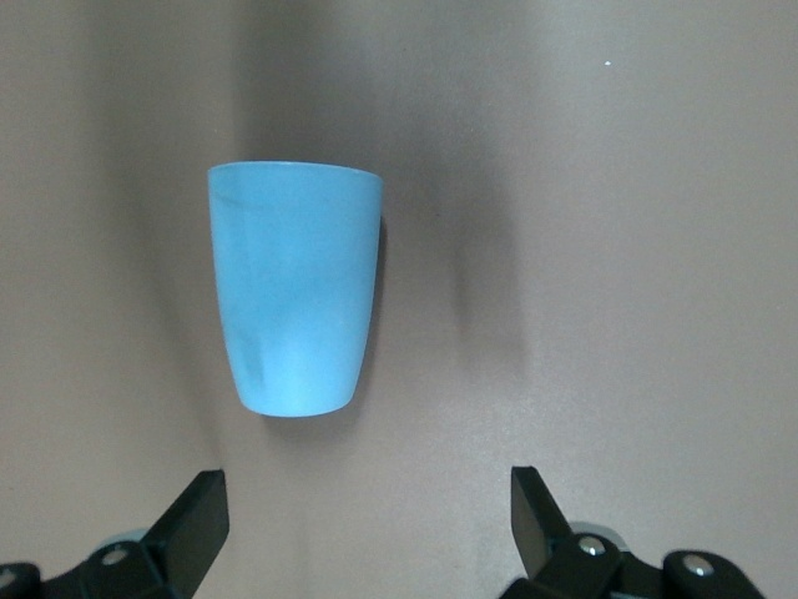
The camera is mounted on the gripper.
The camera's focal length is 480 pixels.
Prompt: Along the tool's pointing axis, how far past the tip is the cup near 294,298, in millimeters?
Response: 41

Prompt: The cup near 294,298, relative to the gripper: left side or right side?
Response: left

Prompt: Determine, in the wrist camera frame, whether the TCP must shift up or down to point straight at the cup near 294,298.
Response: up

